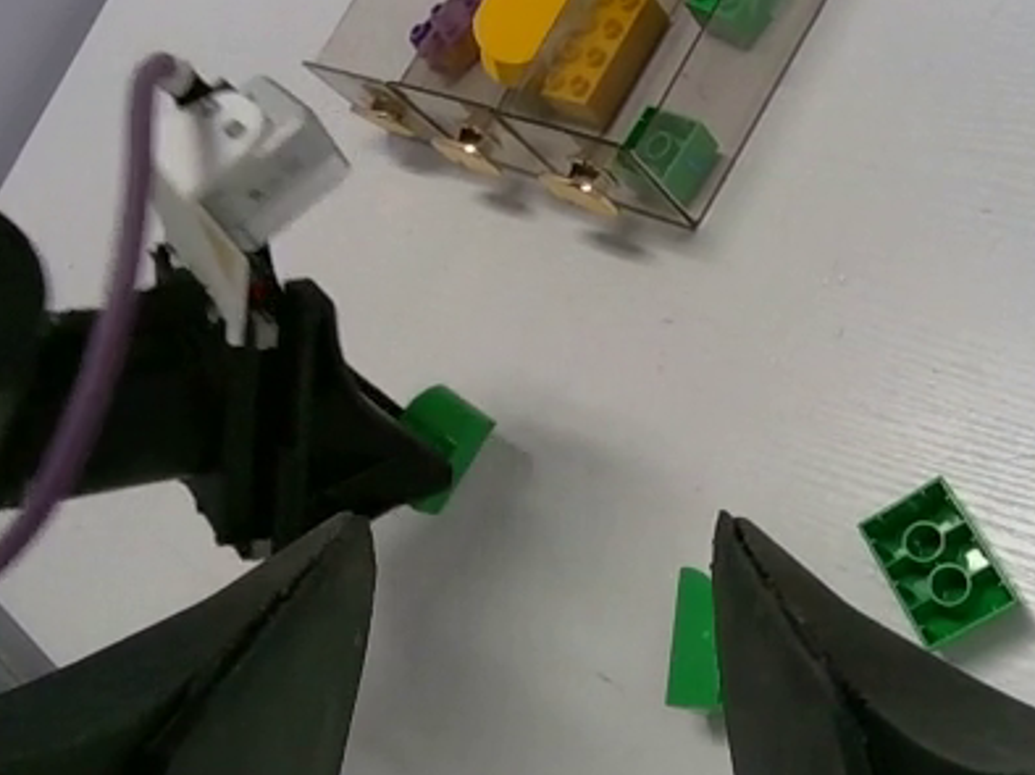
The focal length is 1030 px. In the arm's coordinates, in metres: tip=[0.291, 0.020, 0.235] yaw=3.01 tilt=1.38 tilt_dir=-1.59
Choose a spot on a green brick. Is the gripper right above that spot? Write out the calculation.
Green brick: at (694, 660)
Where the gripper would land: (937, 751)
Gap right in the image ≈ -0.068 m
Gap up in the image ≈ 0.030 m
Image right, in the arm's axes = (cos(yaw), sin(yaw)) = (cos(3.01), sin(3.01)) = (-0.991, 0.131)
Image up, in the arm's axes = (-sin(yaw), cos(yaw)) = (-0.131, -0.991)
Move = gap right × image right + gap up × image up = -0.068 × (-0.991, 0.131) + 0.030 × (-0.131, -0.991) = (0.063, -0.039) m
Goal = tip + move = (0.291, 0.020) + (0.063, -0.039) = (0.354, -0.019) m
Length of the move = √(0.063² + (-0.039)²) = 0.074 m
Lined up (within 0.02 m)? 0.074 ≥ 0.02, so no
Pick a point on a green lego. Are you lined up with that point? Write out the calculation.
Green lego: at (949, 581)
Where the gripper would land: (937, 751)
Gap right in the image ≈ 0.015 m
Gap up in the image ≈ 0.049 m
Image right, in the arm's axes = (cos(yaw), sin(yaw)) = (cos(3.01), sin(3.01)) = (-0.991, 0.131)
Image up, in the arm's axes = (-sin(yaw), cos(yaw)) = (-0.131, -0.991)
Move = gap right × image right + gap up × image up = 0.015 × (-0.991, 0.131) + 0.049 × (-0.131, -0.991) = (-0.021, -0.047) m
Goal = tip + move = (0.291, 0.020) + (-0.021, -0.047) = (0.270, -0.027) m
Length of the move = √((-0.021)² + (-0.047)²) = 0.051 m
Lined up (within 0.02 m)? 0.051 ≥ 0.02, so no
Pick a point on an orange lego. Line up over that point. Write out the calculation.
Orange lego: at (589, 82)
Where the gripper would land: (937, 751)
Gap right in the image ≈ -0.108 m
Gap up in the image ≈ 0.307 m
Image right, in the arm's axes = (cos(yaw), sin(yaw)) = (cos(3.01), sin(3.01)) = (-0.991, 0.131)
Image up, in the arm's axes = (-sin(yaw), cos(yaw)) = (-0.131, -0.991)
Move = gap right × image right + gap up × image up = -0.108 × (-0.991, 0.131) + 0.307 × (-0.131, -0.991) = (0.067, -0.318) m
Goal = tip + move = (0.291, 0.020) + (0.067, -0.318) = (0.358, -0.298) m
Length of the move = √(0.067² + (-0.318)²) = 0.325 m
Lined up to begin with (within 0.02 m)? 0.325 ≥ 0.02, so no
